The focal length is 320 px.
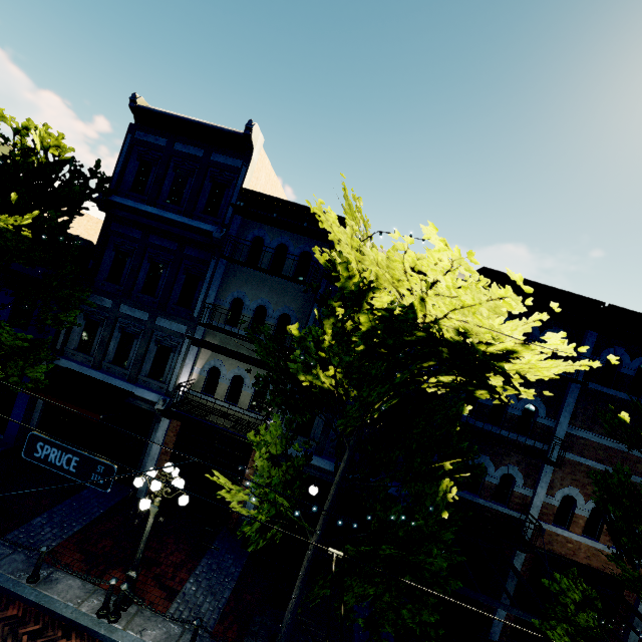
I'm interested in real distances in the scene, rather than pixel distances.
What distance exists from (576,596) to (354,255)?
10471mm

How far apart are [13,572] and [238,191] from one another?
1285cm

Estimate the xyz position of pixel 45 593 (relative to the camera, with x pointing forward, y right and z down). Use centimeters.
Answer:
(774, -664, 657)

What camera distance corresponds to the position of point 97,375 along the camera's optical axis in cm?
1241

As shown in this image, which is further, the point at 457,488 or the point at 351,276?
the point at 457,488

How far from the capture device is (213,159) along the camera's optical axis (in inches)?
491

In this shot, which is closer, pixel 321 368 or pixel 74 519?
pixel 321 368

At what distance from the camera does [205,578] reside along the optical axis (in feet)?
31.3

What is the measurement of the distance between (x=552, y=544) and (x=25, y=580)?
15.4m

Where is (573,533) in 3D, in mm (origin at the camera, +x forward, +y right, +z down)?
(10805, 8492, 7141)

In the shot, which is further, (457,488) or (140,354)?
(140,354)

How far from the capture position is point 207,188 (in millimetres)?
12617

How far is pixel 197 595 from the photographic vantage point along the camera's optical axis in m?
8.93

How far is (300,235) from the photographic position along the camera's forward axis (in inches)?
482

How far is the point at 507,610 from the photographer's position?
823 centimetres

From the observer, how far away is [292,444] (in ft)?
29.8

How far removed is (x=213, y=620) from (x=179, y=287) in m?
10.6

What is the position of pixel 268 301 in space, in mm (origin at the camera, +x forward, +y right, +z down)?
(12273, -2014, -748)

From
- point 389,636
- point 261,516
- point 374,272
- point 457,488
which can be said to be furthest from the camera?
point 389,636

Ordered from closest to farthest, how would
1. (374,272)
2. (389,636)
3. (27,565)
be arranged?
(374,272) → (27,565) → (389,636)

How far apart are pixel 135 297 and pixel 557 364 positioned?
1391 centimetres

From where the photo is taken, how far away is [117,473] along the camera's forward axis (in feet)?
40.7

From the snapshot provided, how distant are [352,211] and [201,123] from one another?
8.74m
